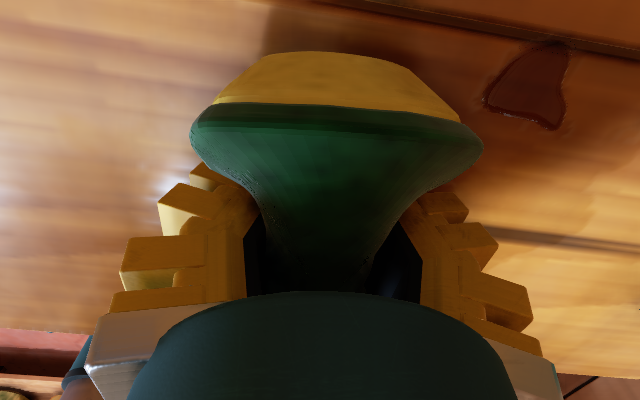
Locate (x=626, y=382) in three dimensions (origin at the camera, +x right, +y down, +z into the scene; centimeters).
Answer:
(42.6, 25.3, 46.0)

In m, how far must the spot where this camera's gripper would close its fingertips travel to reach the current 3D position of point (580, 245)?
0.12

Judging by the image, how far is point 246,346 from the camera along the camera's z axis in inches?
1.62

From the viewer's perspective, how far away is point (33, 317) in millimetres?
189

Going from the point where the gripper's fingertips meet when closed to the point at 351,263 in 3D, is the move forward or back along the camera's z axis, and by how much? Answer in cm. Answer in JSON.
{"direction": "back", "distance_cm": 3.9}

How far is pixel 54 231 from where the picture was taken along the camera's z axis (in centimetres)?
14.6

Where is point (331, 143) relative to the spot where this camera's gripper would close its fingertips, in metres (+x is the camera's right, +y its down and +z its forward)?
(0.001, -0.009, -0.060)

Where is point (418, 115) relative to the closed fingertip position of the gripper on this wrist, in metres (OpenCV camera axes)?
(0.018, -0.015, -0.054)

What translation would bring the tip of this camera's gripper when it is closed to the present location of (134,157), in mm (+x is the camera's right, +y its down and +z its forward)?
(-69, -15, 3)

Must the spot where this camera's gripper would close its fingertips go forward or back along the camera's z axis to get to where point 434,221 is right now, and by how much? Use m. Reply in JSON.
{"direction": "back", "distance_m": 0.028}

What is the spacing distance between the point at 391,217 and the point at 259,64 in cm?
4.6

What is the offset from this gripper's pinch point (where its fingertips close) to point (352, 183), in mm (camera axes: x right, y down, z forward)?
(5, -2, -54)

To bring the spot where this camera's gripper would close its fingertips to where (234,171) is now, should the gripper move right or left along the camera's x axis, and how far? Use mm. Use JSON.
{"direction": "left", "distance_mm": 19}

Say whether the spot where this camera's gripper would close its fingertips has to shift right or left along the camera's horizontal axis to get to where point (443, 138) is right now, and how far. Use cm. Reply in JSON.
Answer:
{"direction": "right", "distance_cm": 2.3}

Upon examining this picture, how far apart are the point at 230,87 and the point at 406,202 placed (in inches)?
1.81

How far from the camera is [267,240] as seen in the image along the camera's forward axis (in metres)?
0.09

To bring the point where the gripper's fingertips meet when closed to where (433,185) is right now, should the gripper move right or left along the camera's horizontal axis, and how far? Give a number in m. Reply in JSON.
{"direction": "right", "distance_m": 0.026}

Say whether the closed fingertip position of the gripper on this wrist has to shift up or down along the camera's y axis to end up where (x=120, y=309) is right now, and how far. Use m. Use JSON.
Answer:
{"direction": "down", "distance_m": 0.020}

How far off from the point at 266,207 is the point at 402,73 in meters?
0.04

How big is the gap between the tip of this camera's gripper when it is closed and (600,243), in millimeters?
130
